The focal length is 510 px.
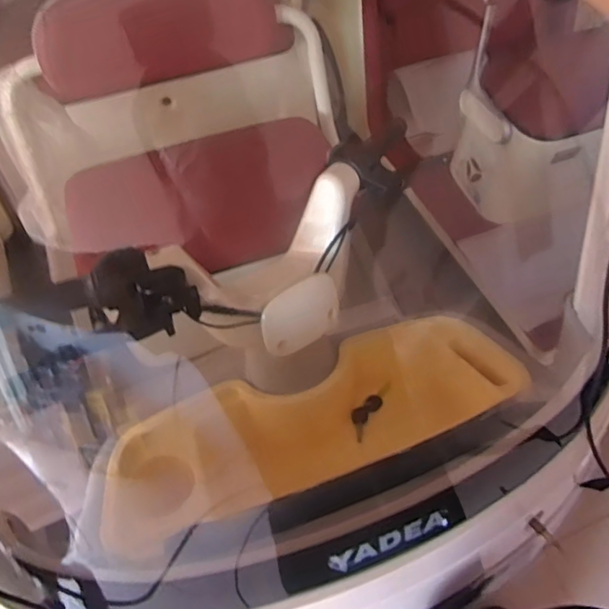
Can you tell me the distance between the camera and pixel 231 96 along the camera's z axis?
162.1 cm

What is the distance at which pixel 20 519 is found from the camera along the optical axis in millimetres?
557

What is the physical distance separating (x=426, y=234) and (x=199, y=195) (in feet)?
4.46

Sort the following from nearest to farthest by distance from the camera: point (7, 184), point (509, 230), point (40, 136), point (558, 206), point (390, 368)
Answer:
point (390, 368) → point (40, 136) → point (558, 206) → point (509, 230) → point (7, 184)

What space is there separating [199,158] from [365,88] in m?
1.57

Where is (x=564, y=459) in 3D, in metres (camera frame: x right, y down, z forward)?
(0.335, 0.200, 0.659)

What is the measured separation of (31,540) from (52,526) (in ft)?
0.15

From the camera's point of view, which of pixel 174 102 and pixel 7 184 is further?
pixel 7 184

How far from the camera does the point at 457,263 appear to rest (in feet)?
5.41

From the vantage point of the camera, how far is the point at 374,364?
843 millimetres

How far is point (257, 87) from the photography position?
163.0cm

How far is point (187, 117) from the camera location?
1574 millimetres

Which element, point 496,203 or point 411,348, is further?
point 496,203

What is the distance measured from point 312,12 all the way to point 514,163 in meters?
0.88

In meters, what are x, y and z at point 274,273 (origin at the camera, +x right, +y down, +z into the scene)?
(-0.041, -0.043, 0.700)

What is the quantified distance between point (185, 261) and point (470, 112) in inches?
47.60

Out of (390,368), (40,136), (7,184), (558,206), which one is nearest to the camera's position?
(390,368)

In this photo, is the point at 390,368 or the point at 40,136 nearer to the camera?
the point at 390,368

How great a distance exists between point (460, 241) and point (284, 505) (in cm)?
120.9

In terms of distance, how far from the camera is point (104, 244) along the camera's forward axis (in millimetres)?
1192

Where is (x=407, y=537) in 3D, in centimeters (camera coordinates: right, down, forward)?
(9.9, 22.4, 49.1)

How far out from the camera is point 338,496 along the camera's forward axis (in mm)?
663

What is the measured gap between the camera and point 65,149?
45.33 inches
